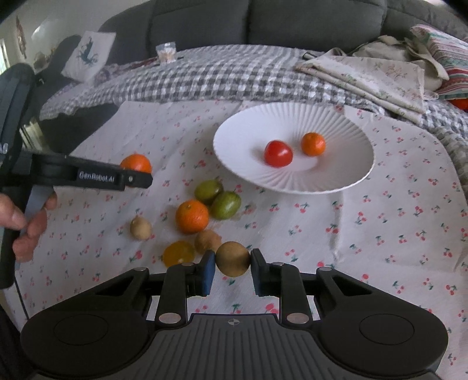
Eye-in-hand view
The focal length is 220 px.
If the tomato at (278, 153) is nudged a bit to the right in the camera view, does the horizontal gap between it and the small orange at (192, 214) shrink?
No
If the tomato at (278, 153) is nudged a bit to the left in the camera view, does the horizontal gap between it and the small orange at (192, 214) shrink?
Yes
